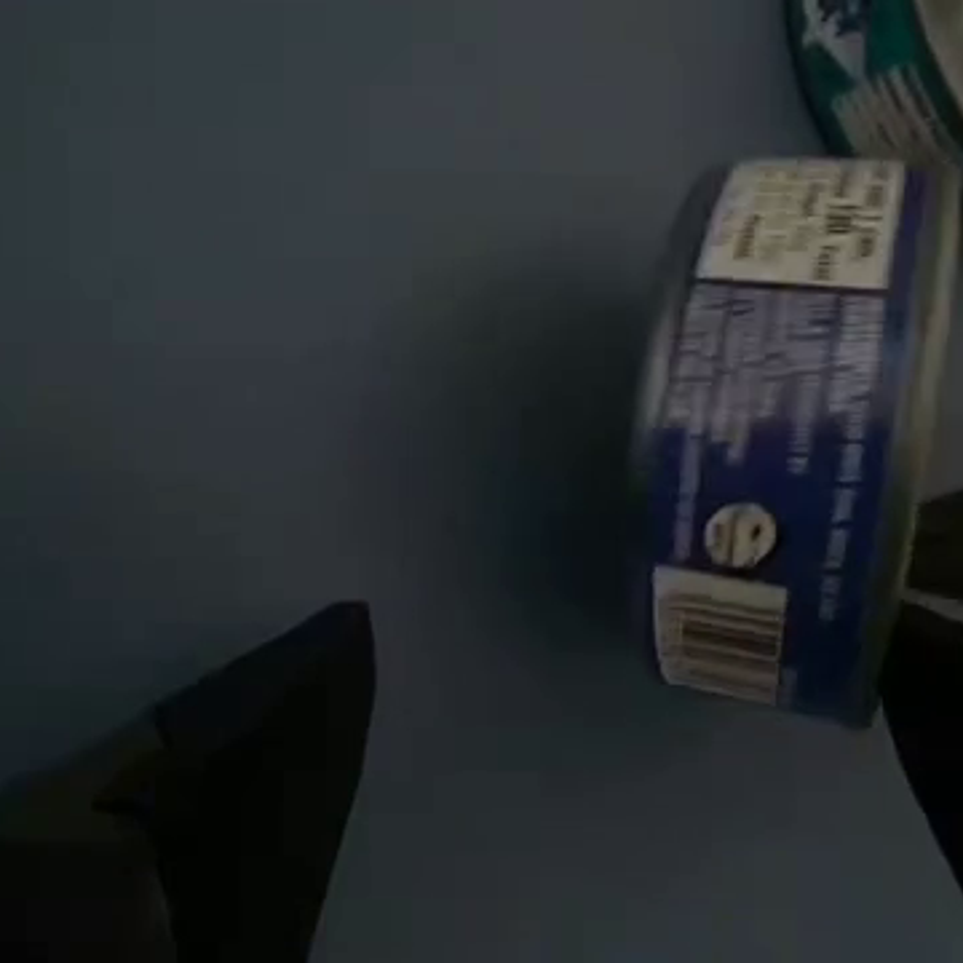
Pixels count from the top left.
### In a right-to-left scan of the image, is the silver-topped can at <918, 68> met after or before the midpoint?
Before.

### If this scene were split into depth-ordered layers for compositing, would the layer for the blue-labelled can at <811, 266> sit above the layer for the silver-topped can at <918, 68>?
Yes.

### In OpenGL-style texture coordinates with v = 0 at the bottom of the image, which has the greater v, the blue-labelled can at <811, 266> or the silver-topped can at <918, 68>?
The silver-topped can.

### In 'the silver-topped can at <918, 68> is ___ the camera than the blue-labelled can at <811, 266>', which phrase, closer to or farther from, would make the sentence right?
Farther from.

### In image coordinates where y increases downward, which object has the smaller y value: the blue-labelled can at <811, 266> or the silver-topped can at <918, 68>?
The silver-topped can.

